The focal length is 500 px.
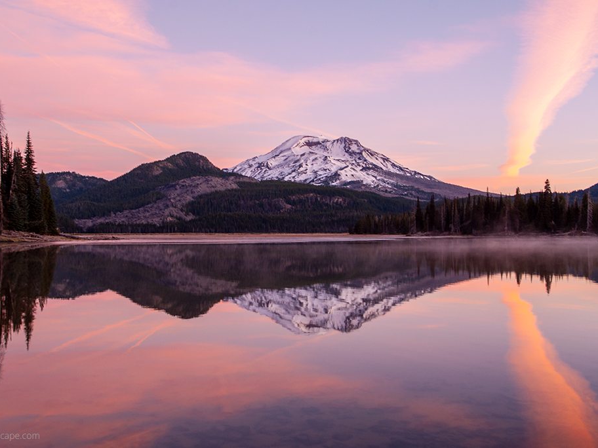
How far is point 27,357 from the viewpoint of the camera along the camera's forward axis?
11.3 metres

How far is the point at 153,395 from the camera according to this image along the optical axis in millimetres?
8686

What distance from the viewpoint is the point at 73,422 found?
24.7 feet

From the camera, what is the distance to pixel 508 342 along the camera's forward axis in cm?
1291

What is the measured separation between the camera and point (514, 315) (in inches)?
662

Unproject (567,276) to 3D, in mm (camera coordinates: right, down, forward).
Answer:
(15843, 3123, 29567)

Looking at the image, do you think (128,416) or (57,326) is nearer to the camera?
(128,416)

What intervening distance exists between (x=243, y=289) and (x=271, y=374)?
14105 mm

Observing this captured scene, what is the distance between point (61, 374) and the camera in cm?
997

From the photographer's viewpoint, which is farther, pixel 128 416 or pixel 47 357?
pixel 47 357

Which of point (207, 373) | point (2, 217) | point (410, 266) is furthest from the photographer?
point (2, 217)

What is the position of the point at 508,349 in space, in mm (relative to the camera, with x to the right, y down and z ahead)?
(5113, 3068, 12207)

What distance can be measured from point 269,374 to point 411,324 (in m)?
6.66

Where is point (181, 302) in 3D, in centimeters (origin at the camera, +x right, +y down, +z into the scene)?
(-471, 318, 1990)

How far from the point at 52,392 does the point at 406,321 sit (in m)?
10.5

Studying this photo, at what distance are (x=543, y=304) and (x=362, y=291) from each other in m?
7.44

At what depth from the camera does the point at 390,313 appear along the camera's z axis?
686 inches

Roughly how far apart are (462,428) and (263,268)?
96.6 feet

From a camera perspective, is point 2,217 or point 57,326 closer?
point 57,326

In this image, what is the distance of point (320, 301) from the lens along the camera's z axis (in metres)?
19.8

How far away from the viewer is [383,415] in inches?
307

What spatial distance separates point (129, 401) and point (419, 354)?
6579 mm

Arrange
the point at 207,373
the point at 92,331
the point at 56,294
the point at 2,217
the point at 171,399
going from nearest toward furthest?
the point at 171,399 < the point at 207,373 < the point at 92,331 < the point at 56,294 < the point at 2,217
